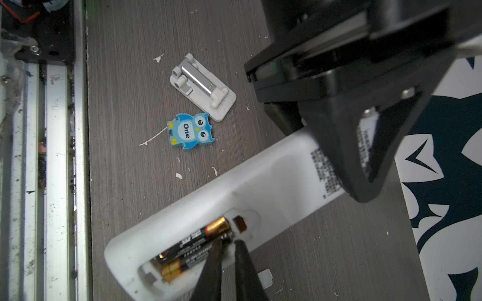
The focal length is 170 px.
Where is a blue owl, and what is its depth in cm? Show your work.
Position in the image: (189, 130)
Edge pixels: (170, 134), (210, 125)
Size in the image = √((210 − 170)² + (134 − 125)²) = 41 px
True size ≈ 6.4 cm
Distance from the camera = focal length × true size ÷ size in the image = 170 × 6.4 ÷ 41 = 26.5 cm
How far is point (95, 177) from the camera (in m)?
0.234
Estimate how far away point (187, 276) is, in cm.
9.7
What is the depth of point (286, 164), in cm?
9.4
